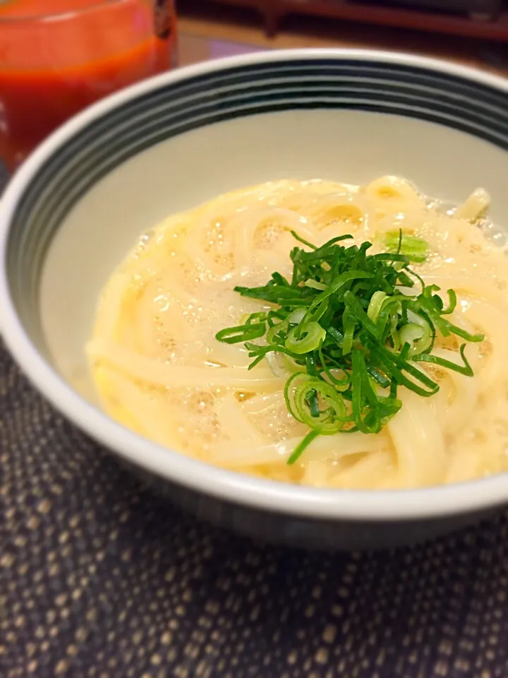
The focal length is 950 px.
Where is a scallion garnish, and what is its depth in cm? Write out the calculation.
Location: (351, 332)
Edge pixels: (250, 366), (453, 290)
Size in pixels = √((453 − 250)² + (366 − 290)²) = 217 px
Real size ≈ 5.5 cm
Depth = focal length × real size / size in pixels = 950 × 5.5 / 217 = 24.1 cm
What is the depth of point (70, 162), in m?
0.26
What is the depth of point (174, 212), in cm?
30.3
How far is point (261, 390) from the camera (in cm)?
24.9
